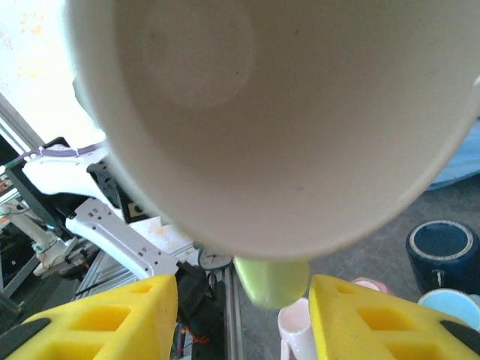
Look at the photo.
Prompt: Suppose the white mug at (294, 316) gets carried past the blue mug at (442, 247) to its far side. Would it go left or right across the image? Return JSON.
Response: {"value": "right"}

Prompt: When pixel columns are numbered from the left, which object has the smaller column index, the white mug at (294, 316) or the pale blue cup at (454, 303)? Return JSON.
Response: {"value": "the white mug"}

